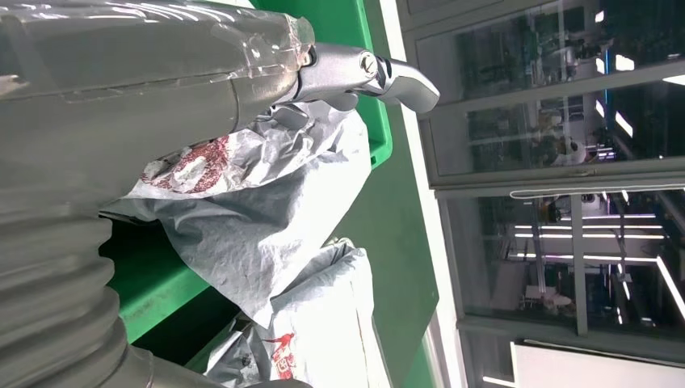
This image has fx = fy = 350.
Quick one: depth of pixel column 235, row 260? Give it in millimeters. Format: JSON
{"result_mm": 165}
